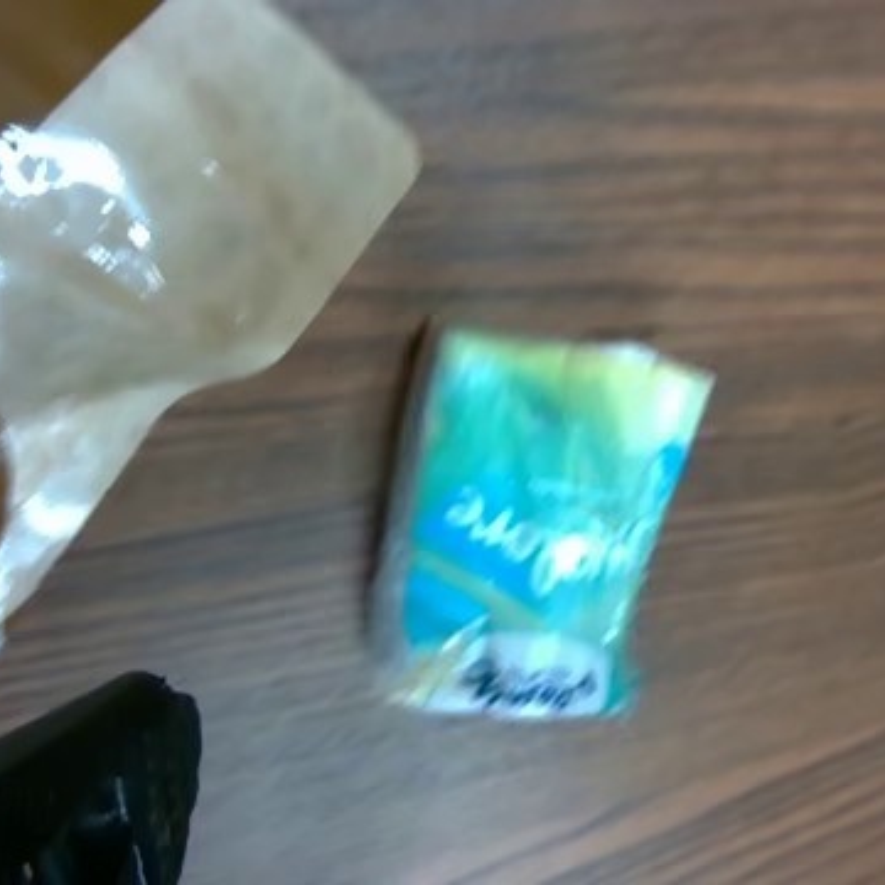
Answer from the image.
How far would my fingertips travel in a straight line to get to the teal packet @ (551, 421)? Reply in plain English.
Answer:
Distance from the claw tips to the teal packet @ (551, 421) is estimated at 2 in.
